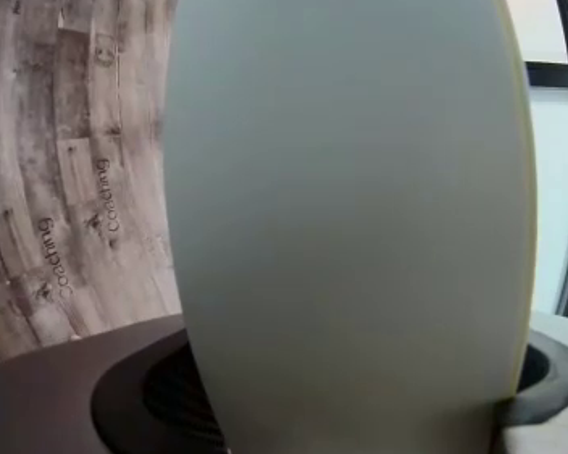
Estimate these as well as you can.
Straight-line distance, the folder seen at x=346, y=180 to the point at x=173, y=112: 0.050 meters.
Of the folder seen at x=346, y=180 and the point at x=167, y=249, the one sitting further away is the point at x=167, y=249.
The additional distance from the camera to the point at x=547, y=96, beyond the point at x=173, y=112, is 0.516 meters.
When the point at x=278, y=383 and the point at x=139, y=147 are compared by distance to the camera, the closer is the point at x=278, y=383.
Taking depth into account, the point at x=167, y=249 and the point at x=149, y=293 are 0.151 meters apart.
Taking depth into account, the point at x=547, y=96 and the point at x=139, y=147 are 1.675 meters apart.
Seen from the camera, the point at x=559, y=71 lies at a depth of 0.460 meters.
